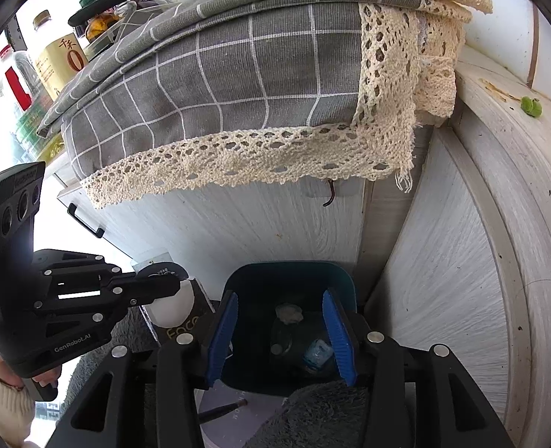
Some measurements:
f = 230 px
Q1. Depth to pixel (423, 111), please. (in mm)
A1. Approx. 111 mm

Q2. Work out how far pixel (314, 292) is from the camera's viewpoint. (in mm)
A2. Approx. 478 mm

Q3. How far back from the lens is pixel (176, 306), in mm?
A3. Approx. 150 mm

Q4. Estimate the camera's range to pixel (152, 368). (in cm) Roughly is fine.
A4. Approx. 6 cm

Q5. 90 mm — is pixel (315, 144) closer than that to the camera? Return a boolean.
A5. False

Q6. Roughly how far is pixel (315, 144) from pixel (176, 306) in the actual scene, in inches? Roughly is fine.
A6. Approx. 6 in

